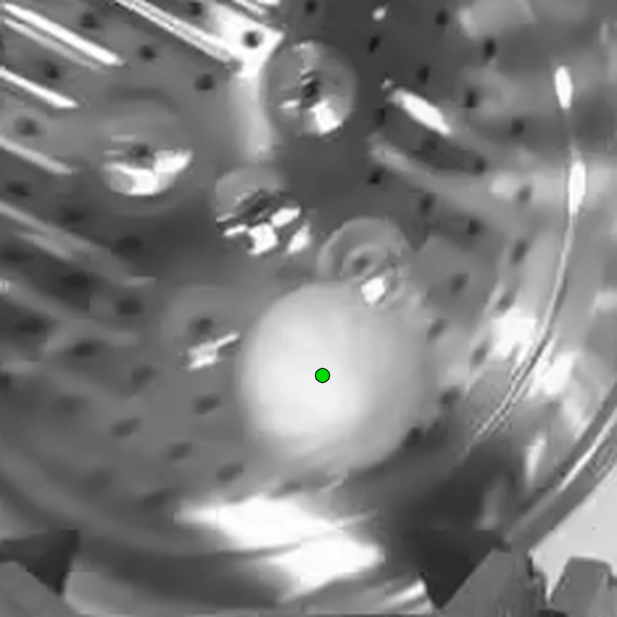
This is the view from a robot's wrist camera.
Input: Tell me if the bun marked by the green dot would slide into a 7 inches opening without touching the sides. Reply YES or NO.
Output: YES
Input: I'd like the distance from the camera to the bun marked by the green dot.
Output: 13.2 inches
